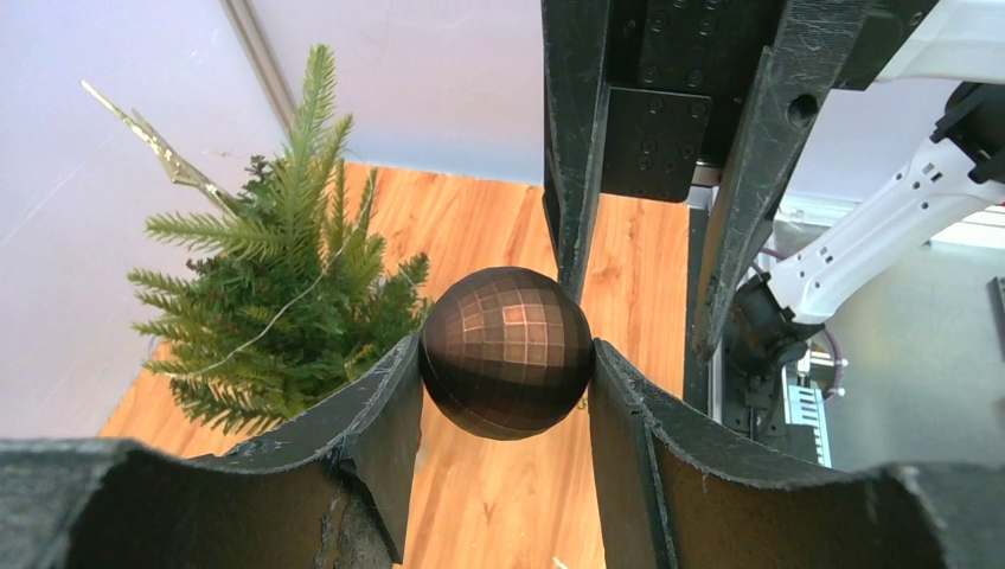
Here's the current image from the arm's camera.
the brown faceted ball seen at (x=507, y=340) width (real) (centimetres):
4.4
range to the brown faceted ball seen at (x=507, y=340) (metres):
0.123
